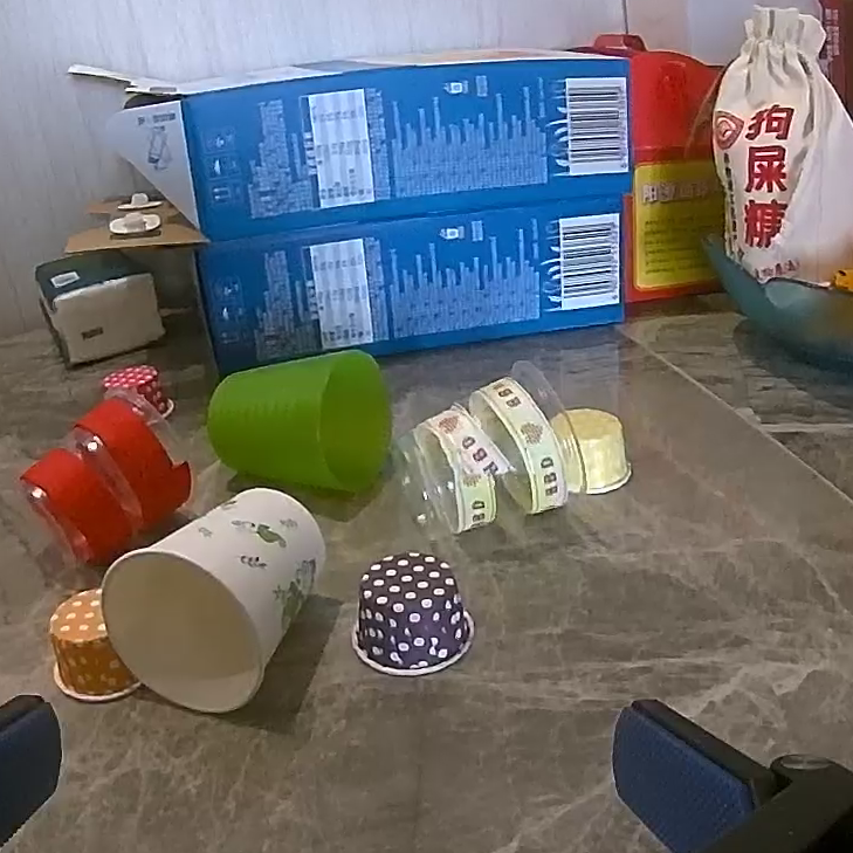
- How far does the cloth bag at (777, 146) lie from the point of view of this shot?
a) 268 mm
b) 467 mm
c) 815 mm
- b) 467 mm
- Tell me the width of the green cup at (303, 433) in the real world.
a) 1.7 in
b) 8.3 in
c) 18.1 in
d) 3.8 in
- d) 3.8 in
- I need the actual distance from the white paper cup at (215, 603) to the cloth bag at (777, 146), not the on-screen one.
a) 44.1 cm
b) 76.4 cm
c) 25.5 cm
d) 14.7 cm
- a) 44.1 cm
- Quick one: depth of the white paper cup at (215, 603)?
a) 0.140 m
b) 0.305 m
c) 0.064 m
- b) 0.305 m
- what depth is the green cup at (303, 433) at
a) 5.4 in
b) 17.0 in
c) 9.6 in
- b) 17.0 in
